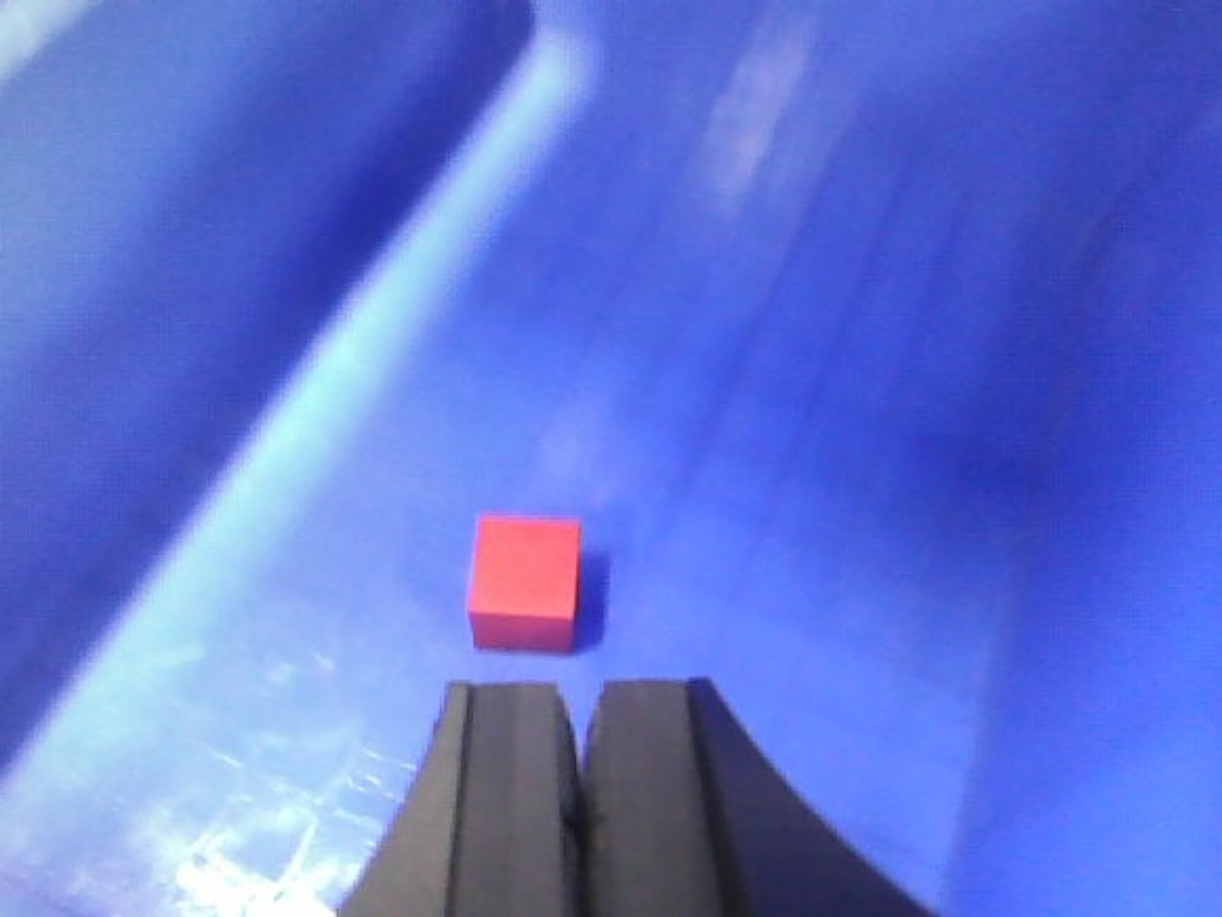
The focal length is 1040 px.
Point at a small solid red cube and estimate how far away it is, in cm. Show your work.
Location: (526, 583)
Edge pixels: (520, 648), (528, 517)
Apparent size = √((528 − 520)² + (648 − 517)²) = 131 px
Real size ≈ 4.5 cm
Distance from the camera = focal length × real size / apparent size = 1040 × 4.5 / 131 = 35.7 cm
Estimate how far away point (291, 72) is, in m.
0.394
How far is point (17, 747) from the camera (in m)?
0.343
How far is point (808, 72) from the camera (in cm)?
47.7
